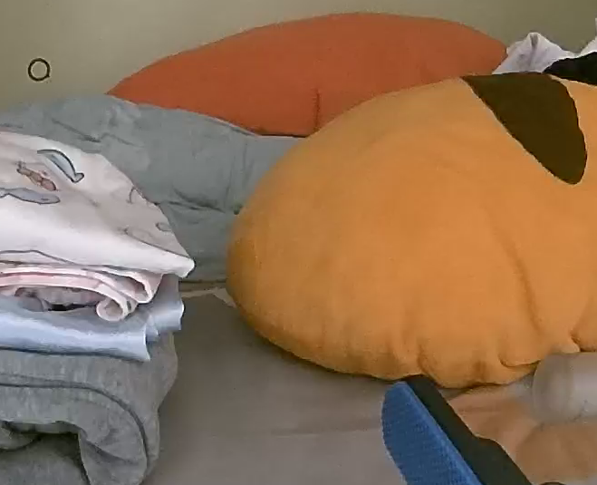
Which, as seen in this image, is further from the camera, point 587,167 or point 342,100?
point 342,100

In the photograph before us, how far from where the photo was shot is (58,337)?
0.216 metres

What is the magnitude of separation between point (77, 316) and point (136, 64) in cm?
69.5

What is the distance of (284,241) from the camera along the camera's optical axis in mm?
335

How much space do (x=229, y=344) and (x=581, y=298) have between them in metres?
0.247

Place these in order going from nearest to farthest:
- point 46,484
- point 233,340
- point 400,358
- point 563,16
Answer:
1. point 46,484
2. point 400,358
3. point 233,340
4. point 563,16

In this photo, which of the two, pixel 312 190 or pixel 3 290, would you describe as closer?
pixel 3 290

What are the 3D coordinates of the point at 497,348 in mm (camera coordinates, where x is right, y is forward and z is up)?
(125, 325, -64)

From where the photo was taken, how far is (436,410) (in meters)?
0.100

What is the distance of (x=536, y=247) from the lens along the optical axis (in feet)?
1.048

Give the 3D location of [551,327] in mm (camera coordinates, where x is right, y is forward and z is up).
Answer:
(166, 330, -54)

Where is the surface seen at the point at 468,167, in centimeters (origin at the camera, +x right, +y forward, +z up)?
(10.5, 32.4, 4.3)

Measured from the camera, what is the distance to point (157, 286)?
0.808 ft

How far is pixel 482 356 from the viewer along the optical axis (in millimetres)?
324

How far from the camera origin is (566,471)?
0.268 meters

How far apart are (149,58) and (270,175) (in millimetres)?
550

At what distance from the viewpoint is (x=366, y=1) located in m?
0.858

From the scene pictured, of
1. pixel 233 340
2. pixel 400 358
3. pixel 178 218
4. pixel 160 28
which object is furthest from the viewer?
pixel 160 28

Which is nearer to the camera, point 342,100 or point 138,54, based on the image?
point 342,100

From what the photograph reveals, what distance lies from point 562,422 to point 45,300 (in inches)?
12.21

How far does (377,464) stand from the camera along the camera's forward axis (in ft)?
0.902

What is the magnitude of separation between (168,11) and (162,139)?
1.039 feet

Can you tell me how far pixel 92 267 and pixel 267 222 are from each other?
0.135m
